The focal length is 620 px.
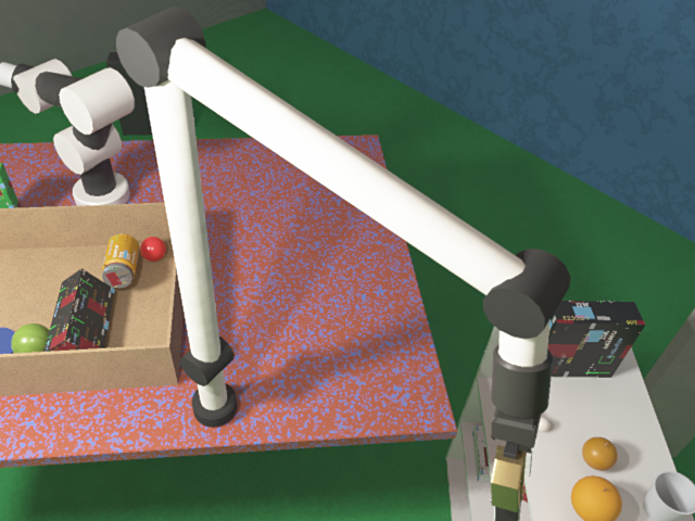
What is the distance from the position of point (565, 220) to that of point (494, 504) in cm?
229.7

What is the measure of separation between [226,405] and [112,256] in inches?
15.99

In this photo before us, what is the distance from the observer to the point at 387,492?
6.067 feet

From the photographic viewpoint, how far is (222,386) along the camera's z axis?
3.516ft

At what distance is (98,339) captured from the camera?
117.0 centimetres

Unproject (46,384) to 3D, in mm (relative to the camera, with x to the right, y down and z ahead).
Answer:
(-555, 229, 1121)

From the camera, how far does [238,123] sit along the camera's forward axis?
62.0 centimetres

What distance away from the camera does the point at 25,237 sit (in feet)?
4.489

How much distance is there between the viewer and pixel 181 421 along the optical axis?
3.673 ft

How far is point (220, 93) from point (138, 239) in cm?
89.2

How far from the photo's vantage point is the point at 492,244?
0.606 metres

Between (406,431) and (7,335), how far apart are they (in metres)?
0.810

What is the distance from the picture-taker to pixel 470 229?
0.607 metres

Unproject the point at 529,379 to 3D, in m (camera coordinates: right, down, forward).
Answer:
(0.181, 0.118, 0.627)

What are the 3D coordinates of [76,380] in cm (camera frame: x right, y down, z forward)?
(-49.9, 22.1, 112.3)

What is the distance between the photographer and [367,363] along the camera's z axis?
4.066ft
